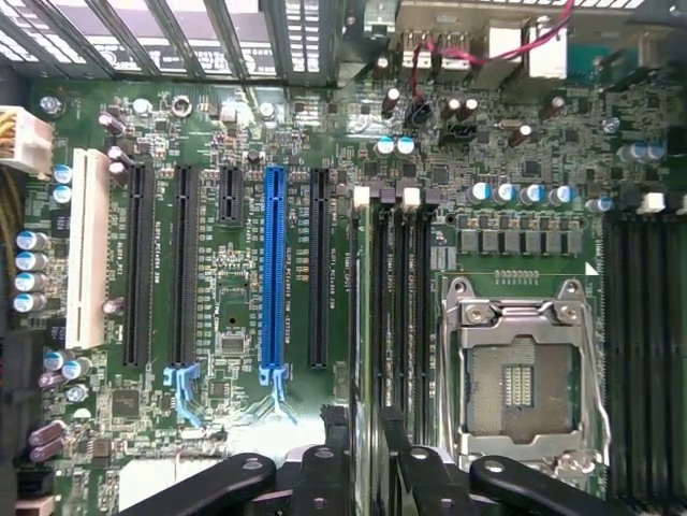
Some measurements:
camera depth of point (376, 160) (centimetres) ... 20.4
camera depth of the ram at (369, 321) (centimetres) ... 19.8
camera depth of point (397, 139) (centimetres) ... 20.4
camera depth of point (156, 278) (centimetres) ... 19.5
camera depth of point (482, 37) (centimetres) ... 18.6
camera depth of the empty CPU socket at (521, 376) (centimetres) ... 20.0
